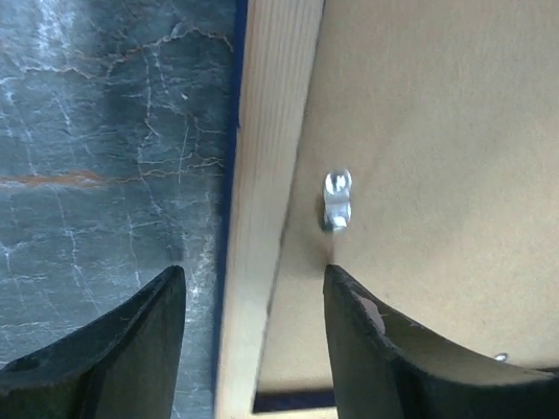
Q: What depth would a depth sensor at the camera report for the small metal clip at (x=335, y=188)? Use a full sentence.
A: The distance between the lens and the small metal clip at (x=335, y=188) is 137 mm.
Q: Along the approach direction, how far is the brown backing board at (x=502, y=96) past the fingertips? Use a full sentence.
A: Moving straight along its axis, the tool tip reaches the level of the brown backing board at (x=502, y=96) after 25 mm.
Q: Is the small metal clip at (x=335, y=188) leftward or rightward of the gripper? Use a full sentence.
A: The lateral correction needed for the small metal clip at (x=335, y=188) is to the right.
